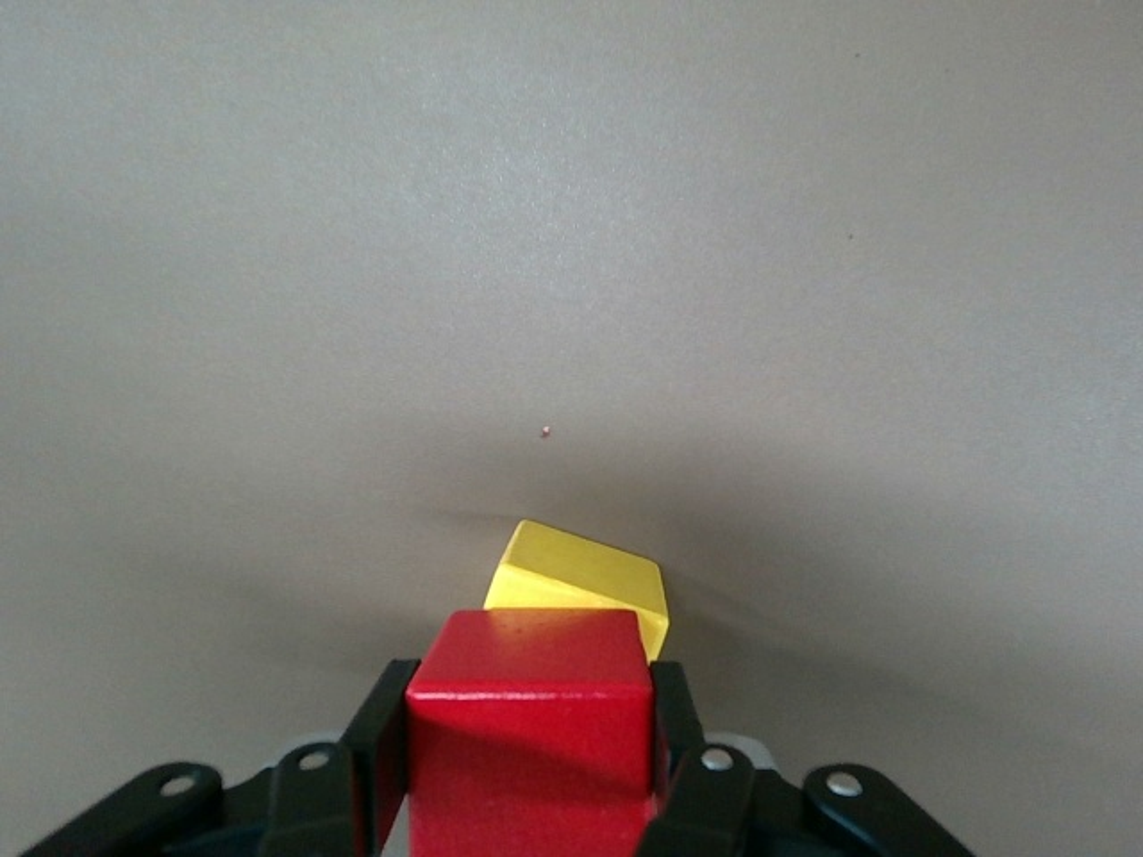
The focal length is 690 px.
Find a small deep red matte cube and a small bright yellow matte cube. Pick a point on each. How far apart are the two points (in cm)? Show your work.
Small deep red matte cube: pixel (529, 700), depth ≈ 13.7 cm
Small bright yellow matte cube: pixel (549, 566), depth ≈ 20.0 cm
Offset in the image plane ≈ 1.5 cm
Depth offset = 20.0 - 13.7 = 6.3 cm
Straight-line distance = √(offset in the image plane² + depth offset²) = √(1.5² + 6.3²) = 6.5 cm
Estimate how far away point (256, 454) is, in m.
0.236
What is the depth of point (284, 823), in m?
0.093
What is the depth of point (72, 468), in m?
0.239
